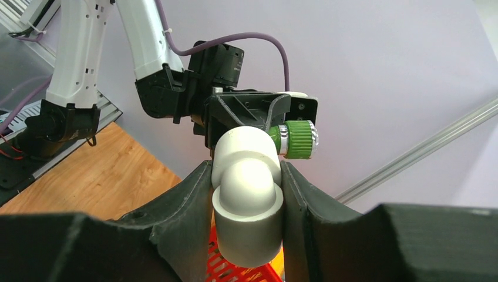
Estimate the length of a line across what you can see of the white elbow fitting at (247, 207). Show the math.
Physical span ≈ 7.0 cm
Edge pixels: (245, 126), (249, 266)
Span in the image = sqrt((249 - 245)^2 + (266 - 126)^2) = 140 px
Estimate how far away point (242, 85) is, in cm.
74.6
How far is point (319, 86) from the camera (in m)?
0.74
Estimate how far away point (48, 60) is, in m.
0.67
